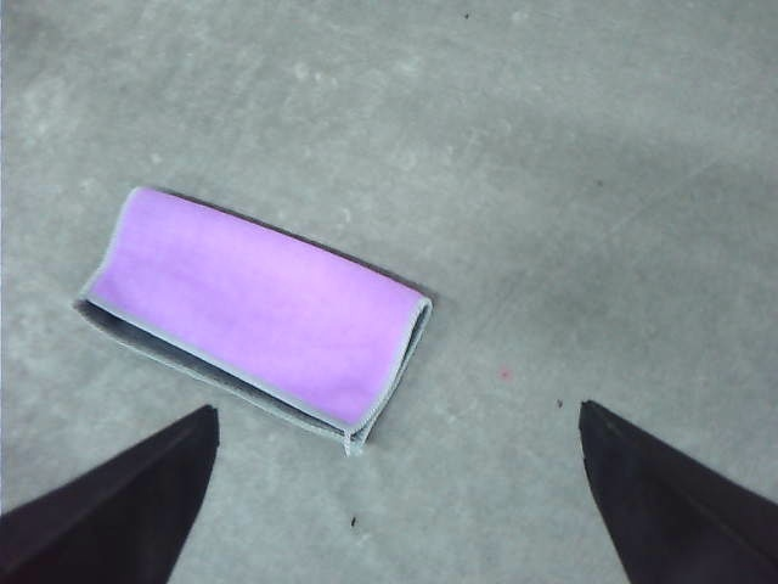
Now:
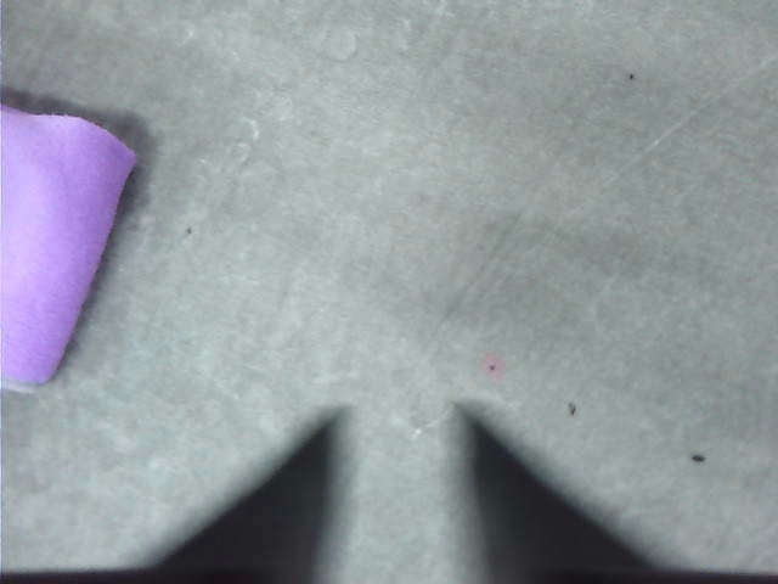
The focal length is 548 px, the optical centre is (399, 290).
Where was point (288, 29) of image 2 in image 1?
[371, 151]
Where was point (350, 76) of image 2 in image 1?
[411, 181]
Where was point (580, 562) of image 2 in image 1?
on the gripper
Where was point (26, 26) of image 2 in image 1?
[196, 146]
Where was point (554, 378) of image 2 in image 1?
[547, 383]
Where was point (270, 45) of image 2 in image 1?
[359, 161]
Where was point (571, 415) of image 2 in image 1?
[559, 408]
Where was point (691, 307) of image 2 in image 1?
[641, 335]
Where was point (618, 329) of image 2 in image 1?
[591, 349]
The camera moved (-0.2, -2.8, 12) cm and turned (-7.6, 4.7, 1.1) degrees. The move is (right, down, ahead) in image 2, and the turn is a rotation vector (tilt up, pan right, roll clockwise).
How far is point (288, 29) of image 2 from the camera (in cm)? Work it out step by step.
Match in image 1: (371, 151)
Lens distortion: small
With the camera's turn undone = (371, 151) rotated by (7.6, -4.7, -1.1) degrees = (320, 70)
Parallax in y = 70 - 29 = 41 px
Pixels from centre = 70 - 290 = -220 px
Depth = (focal length * move down - pixels from centre * move ahead) / parallax = (548 * (-2.8) - (-220) * 12) / 41 = (-1534.4 - (-2640)) / 41 = 1105.6 / 41 = 27.0 cm
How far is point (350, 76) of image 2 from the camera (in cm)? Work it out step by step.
Match in image 1: (411, 181)
Lens distortion: small
With the camera's turn undone = (411, 181) rotated by (7.6, -4.7, -1.1) degrees = (363, 103)
Parallax in y = 103 - 76 = 27 px
Pixels from centre = 103 - 290 = -187 px
Depth = (focal length * move down - pixels from centre * move ahead) / parallax = (548 * (-2.8) - (-187) * 12) / 27 = (-1534.4 - (-2244)) / 27 = 709.6 / 27 = 26.3 cm
